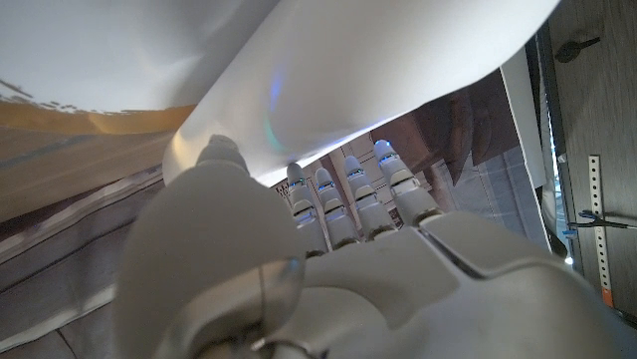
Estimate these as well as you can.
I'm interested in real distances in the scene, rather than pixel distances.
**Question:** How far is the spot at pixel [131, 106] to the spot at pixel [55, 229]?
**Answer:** about 51.8 cm

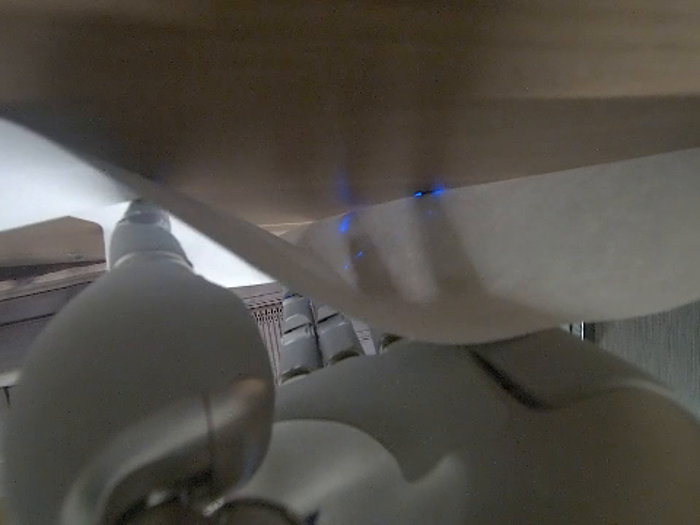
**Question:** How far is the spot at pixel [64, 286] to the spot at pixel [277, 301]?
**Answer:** about 46.0 cm

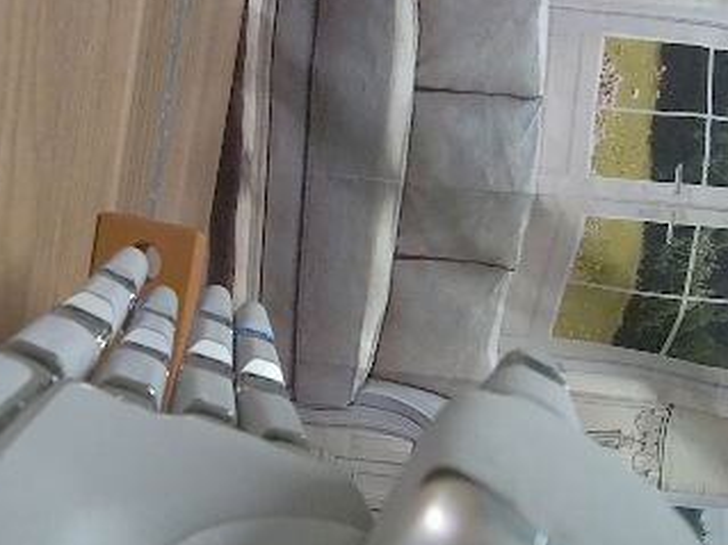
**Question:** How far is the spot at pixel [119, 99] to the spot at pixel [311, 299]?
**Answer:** about 40.1 cm

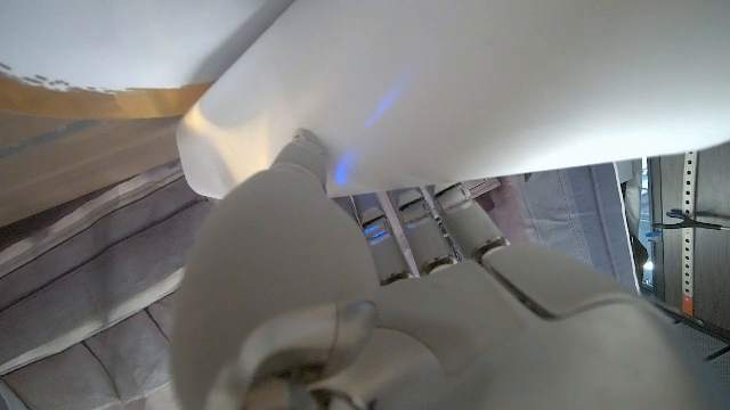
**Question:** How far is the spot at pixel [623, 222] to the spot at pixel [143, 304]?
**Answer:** about 105.1 cm

